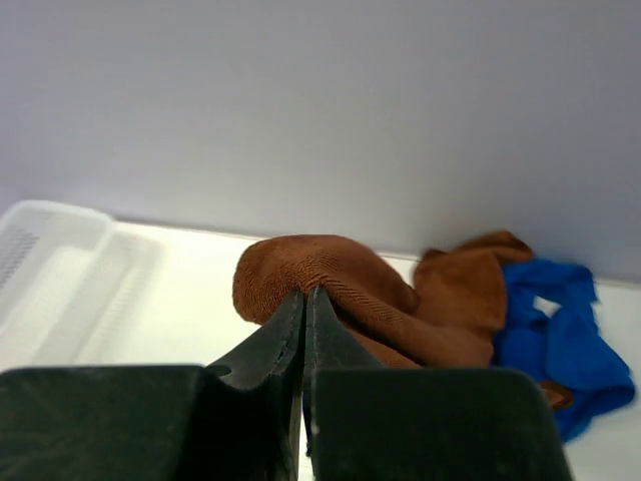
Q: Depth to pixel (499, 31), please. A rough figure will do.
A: 11 inches
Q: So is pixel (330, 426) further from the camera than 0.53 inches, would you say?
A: yes
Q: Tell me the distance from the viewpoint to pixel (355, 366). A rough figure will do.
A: 3 inches
